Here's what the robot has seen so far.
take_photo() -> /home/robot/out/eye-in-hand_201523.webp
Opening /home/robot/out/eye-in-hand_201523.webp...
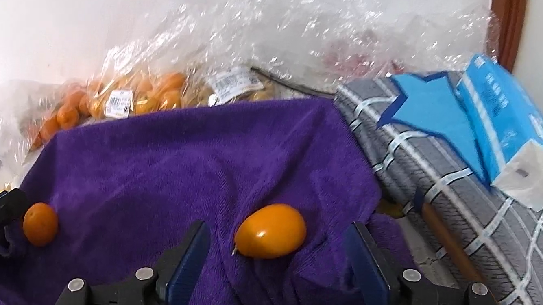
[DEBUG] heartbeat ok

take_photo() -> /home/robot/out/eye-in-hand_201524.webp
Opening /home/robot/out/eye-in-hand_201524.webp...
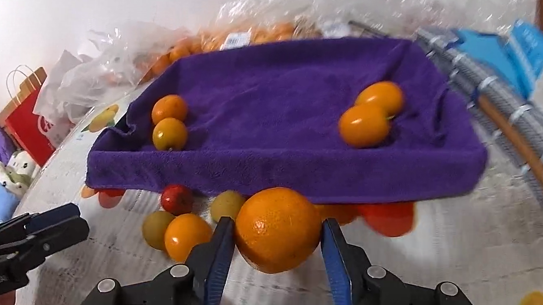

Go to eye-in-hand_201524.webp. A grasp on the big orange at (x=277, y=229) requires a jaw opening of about 1.4 in.
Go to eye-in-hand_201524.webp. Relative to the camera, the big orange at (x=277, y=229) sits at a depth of 3.8 in.
